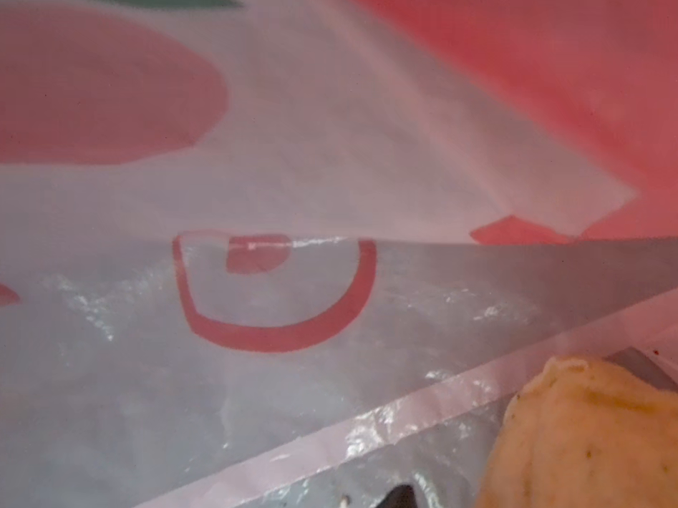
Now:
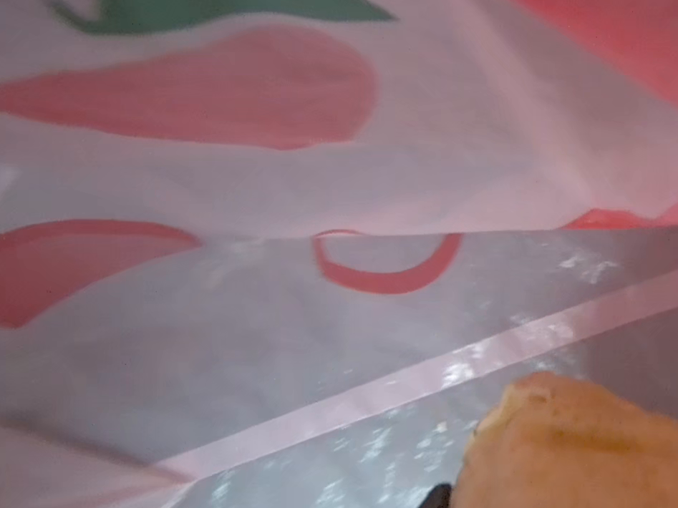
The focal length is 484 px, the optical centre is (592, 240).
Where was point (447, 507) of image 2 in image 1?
on the gripper
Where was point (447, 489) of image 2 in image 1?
on the gripper
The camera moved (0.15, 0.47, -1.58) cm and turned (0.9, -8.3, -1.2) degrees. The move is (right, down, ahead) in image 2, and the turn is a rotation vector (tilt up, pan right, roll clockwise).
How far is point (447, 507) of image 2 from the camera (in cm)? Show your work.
Match in image 1: it moves with the camera, so can't triangulate
Estimated depth ≈ 8.7 cm
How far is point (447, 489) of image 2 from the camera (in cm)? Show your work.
Match in image 1: it moves with the camera, so can't triangulate
Estimated depth ≈ 9.1 cm
